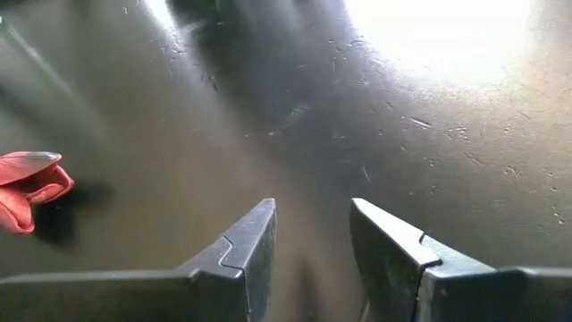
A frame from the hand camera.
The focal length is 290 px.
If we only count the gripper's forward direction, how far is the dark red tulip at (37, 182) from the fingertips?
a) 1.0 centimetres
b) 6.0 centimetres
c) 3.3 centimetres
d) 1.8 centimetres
b
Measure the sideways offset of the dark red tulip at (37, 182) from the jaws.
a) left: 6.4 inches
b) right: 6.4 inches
a
